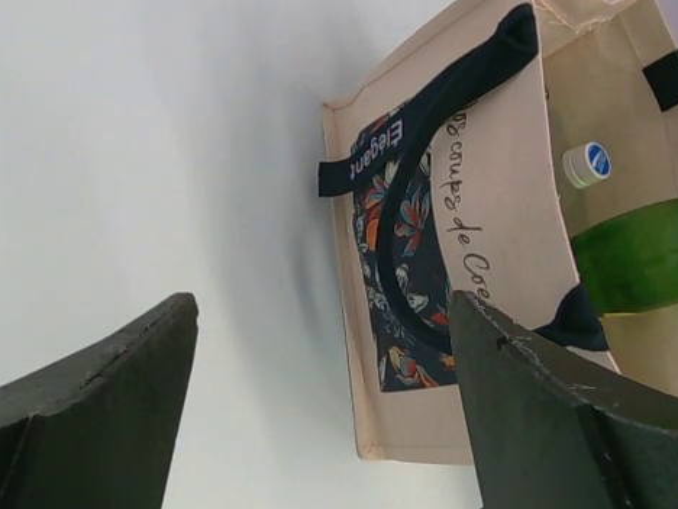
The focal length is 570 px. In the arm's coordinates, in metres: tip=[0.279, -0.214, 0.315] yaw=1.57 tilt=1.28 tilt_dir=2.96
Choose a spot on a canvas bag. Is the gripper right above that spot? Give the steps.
Canvas bag: pixel (501, 225)
Where the gripper would land: (111, 392)
Offset right in the picture: about 0.176 m
Offset up in the picture: about 0.087 m
Picture right, in the arm's axes = (cos(yaw), sin(yaw)) = (cos(1.57), sin(1.57)) = (0.001, 1.000)
Picture up, in the arm's axes = (-sin(yaw), cos(yaw)) = (-1.000, 0.001)
Move = offset right * picture right + offset up * picture up = 0.176 * (0.001, 1.000) + 0.087 * (-1.000, 0.001) = (-0.087, 0.176) m
Target = tip + move = (0.279, -0.214) + (-0.087, 0.176) = (0.192, -0.038) m
Length of the move = sqrt((-0.087)^2 + 0.176^2) = 0.196 m
Lined up (within 0.02 m)? 0.196 >= 0.02, so no
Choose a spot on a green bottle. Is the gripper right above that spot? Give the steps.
Green bottle: pixel (652, 257)
Where the gripper would land: (111, 392)
Offset right in the picture: about 0.300 m
Offset up in the picture: about 0.081 m
Picture right, in the arm's axes = (cos(yaw), sin(yaw)) = (cos(1.57), sin(1.57)) = (0.001, 1.000)
Picture up, in the arm's axes = (-sin(yaw), cos(yaw)) = (-1.000, 0.001)
Move = offset right * picture right + offset up * picture up = 0.300 * (0.001, 1.000) + 0.081 * (-1.000, 0.001) = (-0.081, 0.300) m
Target = tip + move = (0.279, -0.214) + (-0.081, 0.300) = (0.198, 0.086) m
Length of the move = sqrt((-0.081)^2 + 0.300^2) = 0.311 m
Lined up (within 0.02 m)? 0.311 >= 0.02, so no
